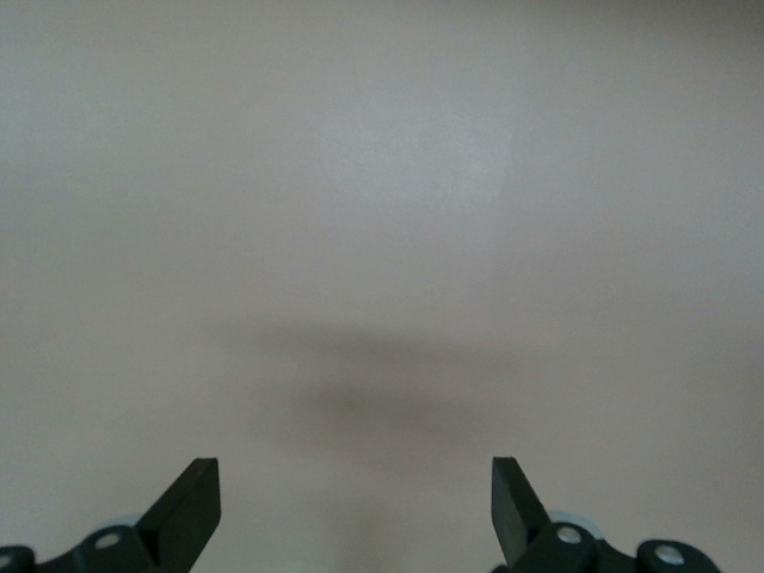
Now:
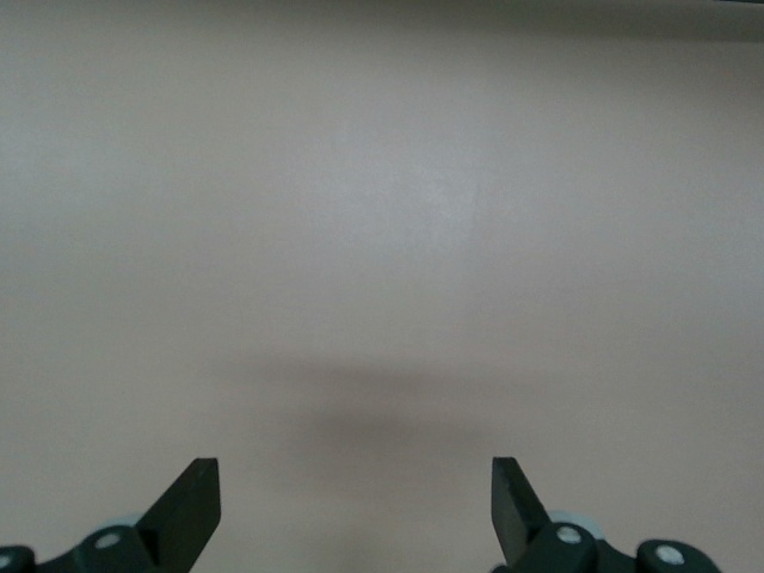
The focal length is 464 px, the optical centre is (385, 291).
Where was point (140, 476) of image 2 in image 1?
[138, 442]
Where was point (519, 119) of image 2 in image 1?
[564, 63]
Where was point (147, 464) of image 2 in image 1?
[146, 430]
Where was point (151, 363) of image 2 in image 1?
[150, 322]
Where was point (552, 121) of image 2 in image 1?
[600, 65]
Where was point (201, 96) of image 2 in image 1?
[206, 25]
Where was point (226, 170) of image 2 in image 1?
[234, 111]
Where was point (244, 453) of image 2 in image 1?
[249, 420]
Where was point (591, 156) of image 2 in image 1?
[641, 108]
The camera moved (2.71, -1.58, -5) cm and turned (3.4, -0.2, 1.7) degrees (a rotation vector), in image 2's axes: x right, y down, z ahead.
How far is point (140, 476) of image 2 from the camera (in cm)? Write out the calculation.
In image 1: (138, 442)
Lens distortion: small
Without the rotation = (138, 442) rotated by (-3.4, 0.2, -1.7) degrees = (140, 480)
Parallax in y = 480 − 476 = 4 px, too small to triangulate
Depth ≈ 64.4 cm
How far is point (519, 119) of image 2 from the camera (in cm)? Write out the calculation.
In image 1: (564, 63)
Lens distortion: small
Without the rotation = (564, 63) rotated by (-3.4, 0.2, -1.7) degrees = (555, 91)
Parallax in x = 555 − 519 = 36 px
Pixels from centre = 555 − 385 = 170 px
Depth = (focal length × move right − pixels from centre × move ahead) ÷ parallax = (464 × 2.71 − 170 × (-5)) ÷ 36 = (1257.44 − (-850)) ÷ 36 = 2107.44 ÷ 36 = 58.5 cm
